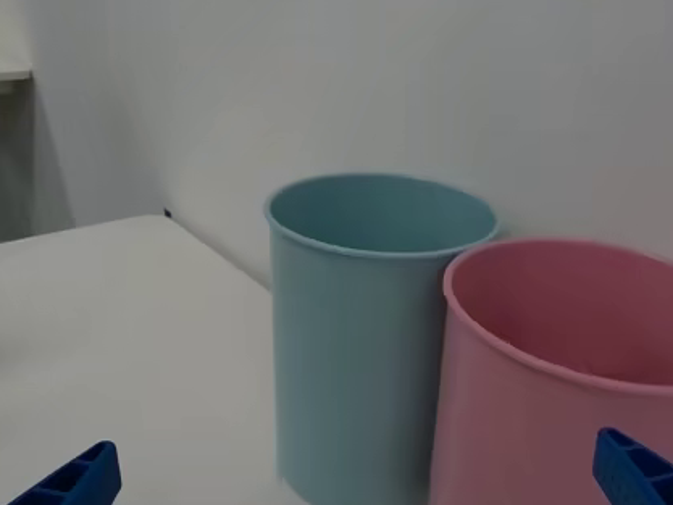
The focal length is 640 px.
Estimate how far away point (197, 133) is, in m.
0.875
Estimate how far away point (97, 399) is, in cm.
59.1
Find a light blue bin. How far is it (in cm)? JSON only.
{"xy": [359, 304], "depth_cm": 39.2}
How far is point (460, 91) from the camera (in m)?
0.492
